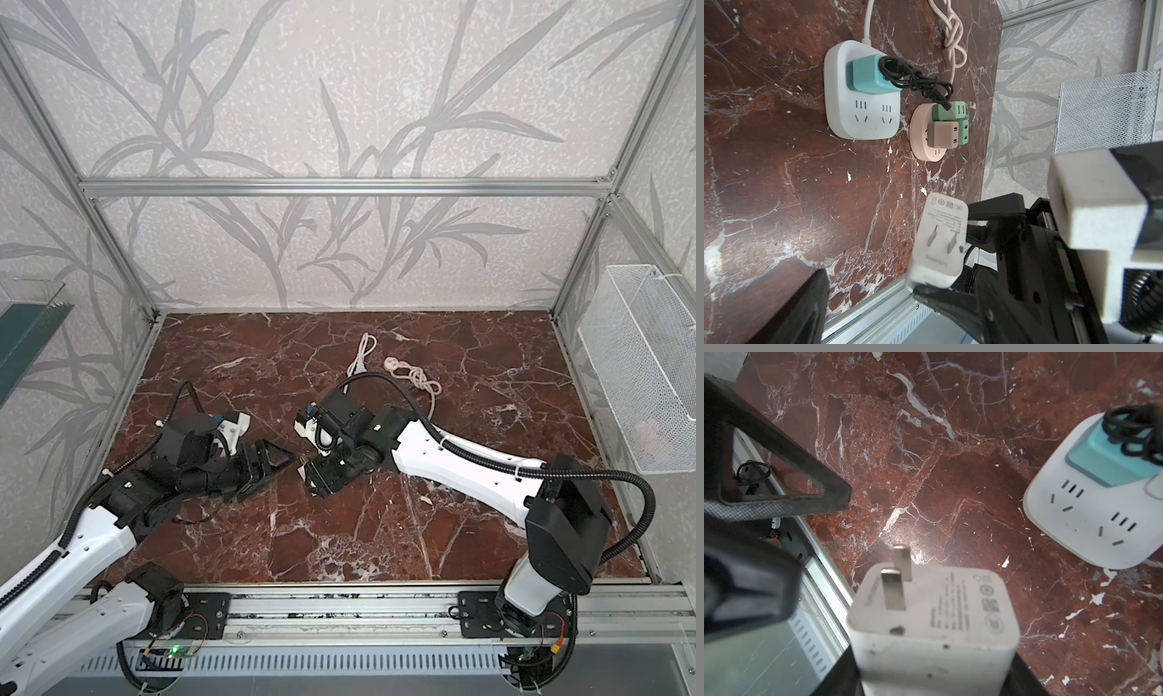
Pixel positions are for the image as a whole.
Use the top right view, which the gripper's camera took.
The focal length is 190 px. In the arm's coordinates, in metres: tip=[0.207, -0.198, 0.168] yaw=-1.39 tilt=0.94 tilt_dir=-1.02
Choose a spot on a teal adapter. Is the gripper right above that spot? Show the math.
Teal adapter: at (871, 74)
Spot straight below the gripper: (773, 207)
Error right in the picture ≈ 0.065 m
Error up in the picture ≈ 0.117 m
Picture right, in the arm's axes = (cos(yaw), sin(yaw)) = (cos(-1.39), sin(-1.39)) = (0.180, -0.984)
Picture up, in the arm's axes = (-sin(yaw), cos(yaw)) = (0.984, 0.180)
Move = error right · picture right + error up · picture up = 0.065 · (0.180, -0.984) + 0.117 · (0.984, 0.180) = (0.127, -0.043) m
Goal = tip + move = (0.207, -0.198) + (0.127, -0.043) = (0.334, -0.241) m
Length of the move = √(0.127² + (-0.043)²) = 0.134 m
Lined up (within 0.02 m)? 0.134 ≥ 0.02, so no
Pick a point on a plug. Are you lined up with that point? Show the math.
Plug: at (940, 240)
Spot straight below the gripper: (773, 207)
Error right in the picture ≈ 0.039 m
Error up in the picture ≈ 0.004 m
Picture right, in the arm's axes = (cos(yaw), sin(yaw)) = (cos(-1.39), sin(-1.39)) = (0.180, -0.984)
Picture up, in the arm's axes = (-sin(yaw), cos(yaw)) = (0.984, 0.180)
Move = error right · picture right + error up · picture up = 0.039 · (0.180, -0.984) + 0.004 · (0.984, 0.180) = (0.011, -0.038) m
Goal = tip + move = (0.207, -0.198) + (0.011, -0.038) = (0.218, -0.236) m
Length of the move = √(0.011² + (-0.038)²) = 0.040 m
Lined up (within 0.02 m)? 0.040 ≥ 0.02, so no
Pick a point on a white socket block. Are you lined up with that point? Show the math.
White socket block: at (874, 118)
Spot straight below the gripper: (773, 207)
Error right in the picture ≈ 0.105 m
Error up in the picture ≈ 0.085 m
Picture right, in the arm's axes = (cos(yaw), sin(yaw)) = (cos(-1.39), sin(-1.39)) = (0.180, -0.984)
Picture up, in the arm's axes = (-sin(yaw), cos(yaw)) = (0.984, 0.180)
Move = error right · picture right + error up · picture up = 0.105 · (0.180, -0.984) + 0.085 · (0.984, 0.180) = (0.103, -0.088) m
Goal = tip + move = (0.207, -0.198) + (0.103, -0.088) = (0.310, -0.286) m
Length of the move = √(0.103² + (-0.088)²) = 0.135 m
Lined up (within 0.02 m)? 0.135 ≥ 0.02, so no
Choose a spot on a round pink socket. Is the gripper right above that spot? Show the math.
Round pink socket: at (920, 135)
Spot straight below the gripper: (773, 207)
Error right in the picture ≈ 0.213 m
Error up in the picture ≈ 0.065 m
Picture right, in the arm's axes = (cos(yaw), sin(yaw)) = (cos(-1.39), sin(-1.39)) = (0.180, -0.984)
Picture up, in the arm's axes = (-sin(yaw), cos(yaw)) = (0.984, 0.180)
Move = error right · picture right + error up · picture up = 0.213 · (0.180, -0.984) + 0.065 · (0.984, 0.180) = (0.102, -0.198) m
Goal = tip + move = (0.207, -0.198) + (0.102, -0.198) = (0.309, -0.396) m
Length of the move = √(0.102² + (-0.198)²) = 0.223 m
Lined up (within 0.02 m)? 0.223 ≥ 0.02, so no
